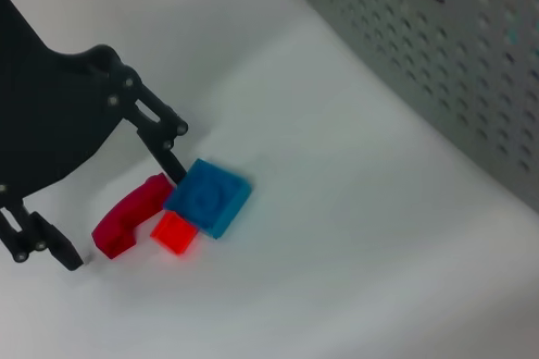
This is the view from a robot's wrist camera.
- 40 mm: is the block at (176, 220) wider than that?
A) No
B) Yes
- A) No
